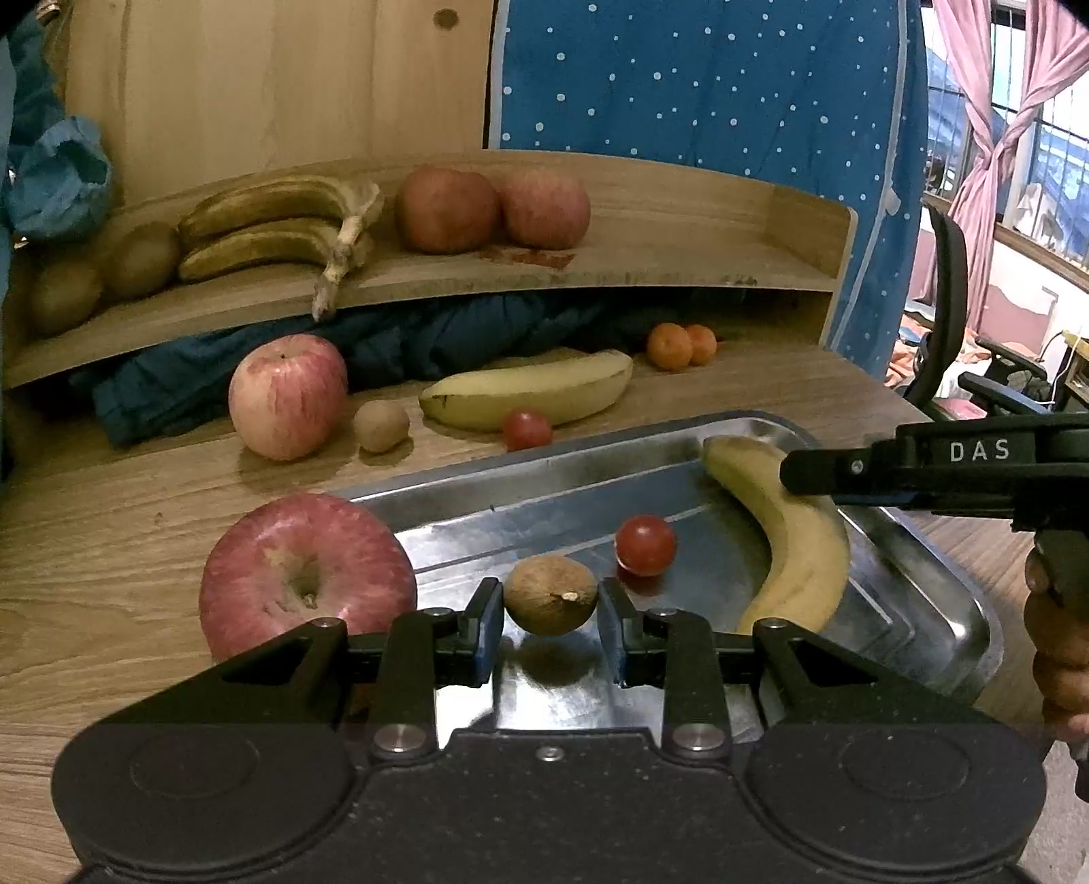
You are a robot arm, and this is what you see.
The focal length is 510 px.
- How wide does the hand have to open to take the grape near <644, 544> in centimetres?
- About 2.3 cm.
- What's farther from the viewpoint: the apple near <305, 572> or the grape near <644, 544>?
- The grape.
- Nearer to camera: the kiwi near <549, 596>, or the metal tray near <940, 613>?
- The kiwi.
